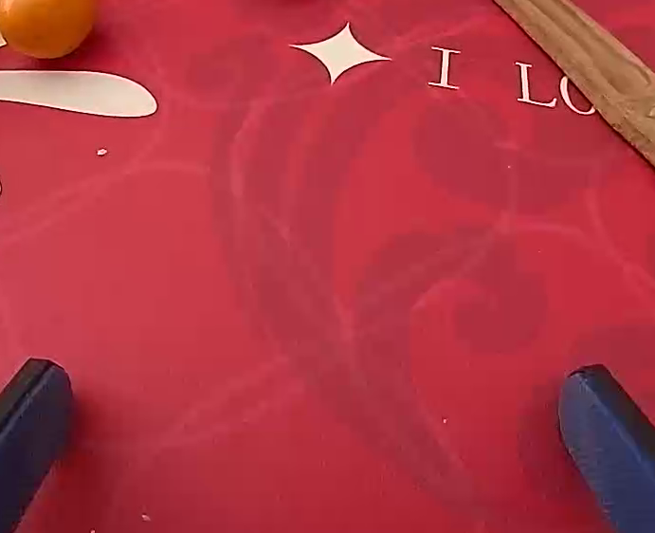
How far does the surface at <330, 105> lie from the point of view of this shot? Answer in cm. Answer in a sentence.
In camera coordinates, the surface at <330, 105> has a depth of 15.6 cm.

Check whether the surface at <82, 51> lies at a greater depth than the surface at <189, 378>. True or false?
True

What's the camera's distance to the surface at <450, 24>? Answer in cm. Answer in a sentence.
The surface at <450, 24> appears at a camera distance of 17.6 cm.

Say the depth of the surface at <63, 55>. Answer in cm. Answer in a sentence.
The distance between the lens and the surface at <63, 55> is 15.8 cm.

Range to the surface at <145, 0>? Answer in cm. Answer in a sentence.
In camera coordinates, the surface at <145, 0> has a depth of 18.0 cm.

